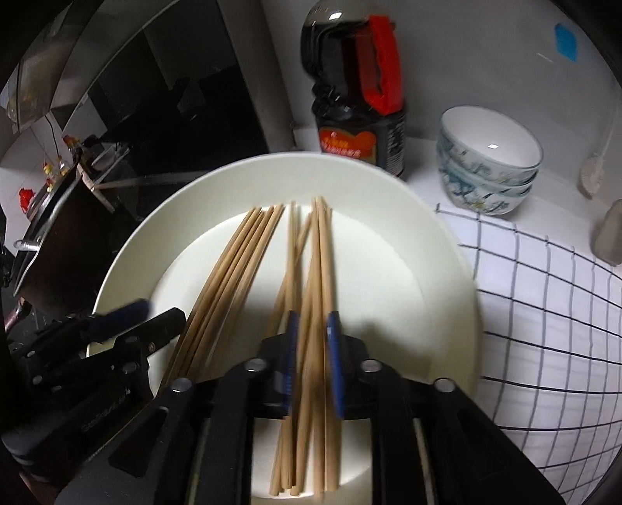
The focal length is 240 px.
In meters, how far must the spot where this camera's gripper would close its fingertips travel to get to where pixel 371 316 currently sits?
0.054

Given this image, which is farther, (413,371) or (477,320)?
(413,371)

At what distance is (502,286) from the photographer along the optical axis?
170mm

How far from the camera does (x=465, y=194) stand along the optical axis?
7.59 inches

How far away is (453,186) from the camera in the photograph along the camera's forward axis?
0.201 m

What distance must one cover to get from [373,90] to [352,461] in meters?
0.286

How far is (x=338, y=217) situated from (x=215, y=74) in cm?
22.6

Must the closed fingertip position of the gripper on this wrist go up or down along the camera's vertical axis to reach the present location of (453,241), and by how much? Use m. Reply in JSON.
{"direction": "up", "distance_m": 0.050}

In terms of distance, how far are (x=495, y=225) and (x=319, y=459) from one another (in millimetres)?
254

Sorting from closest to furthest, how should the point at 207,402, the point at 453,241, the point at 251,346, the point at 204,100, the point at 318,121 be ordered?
1. the point at 207,402
2. the point at 453,241
3. the point at 251,346
4. the point at 318,121
5. the point at 204,100

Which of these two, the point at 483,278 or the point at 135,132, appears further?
the point at 135,132

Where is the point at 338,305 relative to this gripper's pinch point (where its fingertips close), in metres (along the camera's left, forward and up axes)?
(-0.018, 0.044, 0.006)

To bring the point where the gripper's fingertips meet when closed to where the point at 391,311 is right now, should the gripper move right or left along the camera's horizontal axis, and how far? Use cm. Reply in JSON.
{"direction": "right", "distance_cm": 5.5}

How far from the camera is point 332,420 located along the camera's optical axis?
126 millimetres

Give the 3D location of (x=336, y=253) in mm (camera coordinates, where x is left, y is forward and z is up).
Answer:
(-20, 198, 9)

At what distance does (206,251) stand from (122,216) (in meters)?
0.222

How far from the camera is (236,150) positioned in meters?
0.298

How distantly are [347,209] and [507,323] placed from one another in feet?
0.594

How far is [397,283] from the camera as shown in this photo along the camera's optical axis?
0.568 feet

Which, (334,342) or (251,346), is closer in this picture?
(334,342)

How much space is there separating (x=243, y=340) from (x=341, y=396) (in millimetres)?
119

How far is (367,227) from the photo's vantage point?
0.668 feet

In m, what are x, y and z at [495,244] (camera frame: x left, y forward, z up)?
(-0.178, 0.183, 0.020)

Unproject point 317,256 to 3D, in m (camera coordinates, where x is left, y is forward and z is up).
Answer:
(-0.004, 0.195, 0.007)

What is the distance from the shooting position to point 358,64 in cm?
14.8

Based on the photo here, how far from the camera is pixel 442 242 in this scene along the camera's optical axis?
128 millimetres

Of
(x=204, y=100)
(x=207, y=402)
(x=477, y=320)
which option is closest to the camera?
(x=207, y=402)
